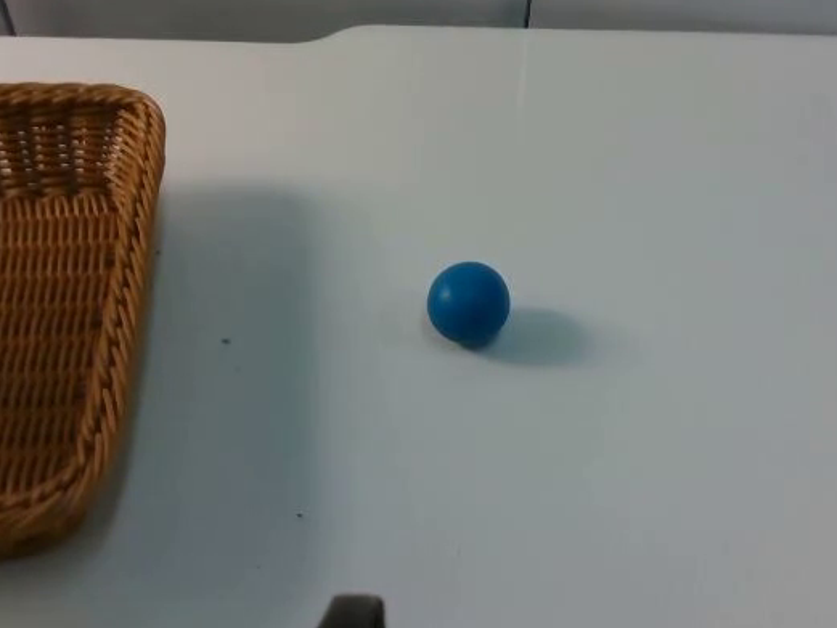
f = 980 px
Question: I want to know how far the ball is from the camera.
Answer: 50.0 cm.

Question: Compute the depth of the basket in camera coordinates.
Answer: 53.4 cm.

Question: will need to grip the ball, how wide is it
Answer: 4.3 cm.

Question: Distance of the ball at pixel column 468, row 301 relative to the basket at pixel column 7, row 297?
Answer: 25.0 cm.

